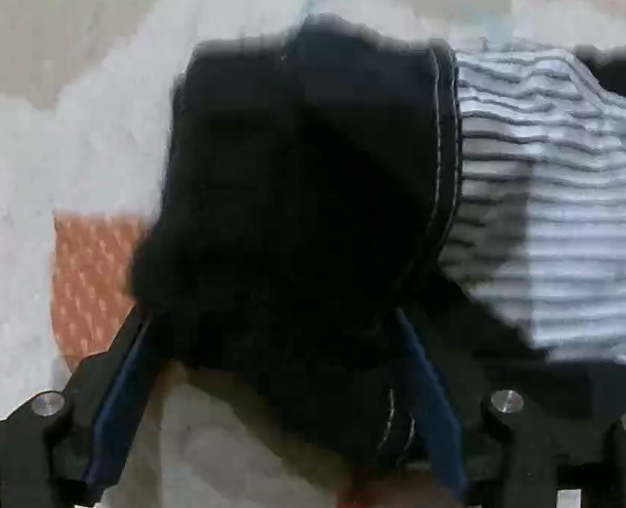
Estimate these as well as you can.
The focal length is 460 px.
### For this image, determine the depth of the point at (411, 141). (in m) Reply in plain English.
Depth: 0.106m.

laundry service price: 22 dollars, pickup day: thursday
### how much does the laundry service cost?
the laundry service costs 22 dollars.

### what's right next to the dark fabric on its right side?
a striped piece of cloth is right next to it.

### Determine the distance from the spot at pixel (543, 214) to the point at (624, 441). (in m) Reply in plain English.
~0.077m

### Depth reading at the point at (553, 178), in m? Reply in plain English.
It's 0.126m away.

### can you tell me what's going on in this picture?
a gripper with two jaws is closing around a bunched-up piece of dark fabric, with some striped cloth beside it on a light patterned surface.

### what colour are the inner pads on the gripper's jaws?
dark blue

